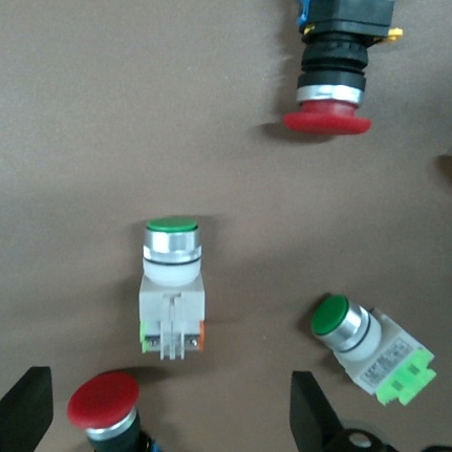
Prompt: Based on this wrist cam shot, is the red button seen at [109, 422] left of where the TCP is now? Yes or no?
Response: yes

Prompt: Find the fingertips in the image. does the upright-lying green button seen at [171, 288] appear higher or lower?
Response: higher

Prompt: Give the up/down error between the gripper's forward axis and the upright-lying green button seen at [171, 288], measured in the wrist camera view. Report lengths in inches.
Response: up by 1.5 inches

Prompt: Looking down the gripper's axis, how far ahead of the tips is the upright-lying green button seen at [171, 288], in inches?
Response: about 1.0 inches

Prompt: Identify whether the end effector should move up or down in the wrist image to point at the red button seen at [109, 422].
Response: down

